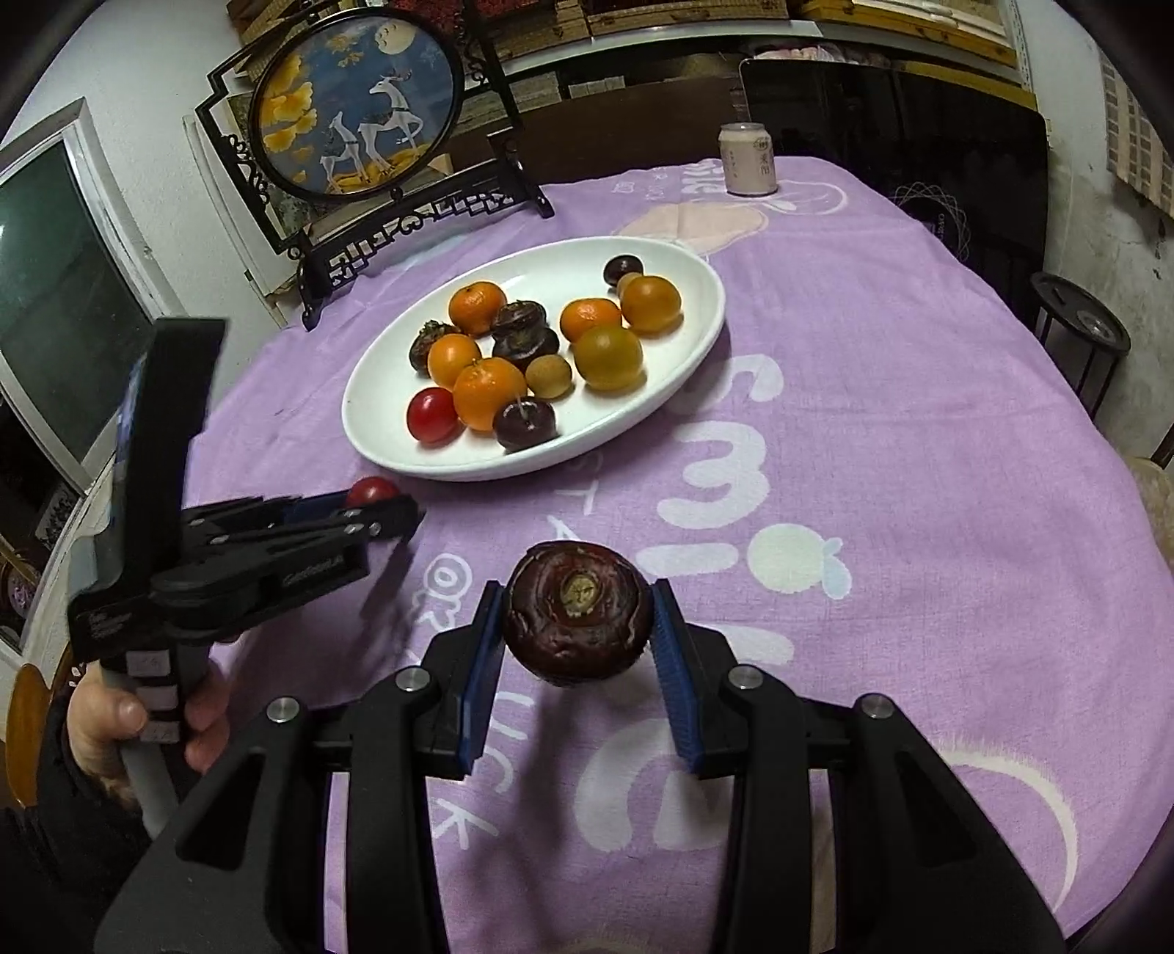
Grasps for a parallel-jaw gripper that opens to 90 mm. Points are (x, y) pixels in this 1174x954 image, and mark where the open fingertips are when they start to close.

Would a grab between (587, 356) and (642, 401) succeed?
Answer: Yes

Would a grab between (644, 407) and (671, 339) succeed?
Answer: No

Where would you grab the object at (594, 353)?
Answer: [[566, 414], [656, 341]]

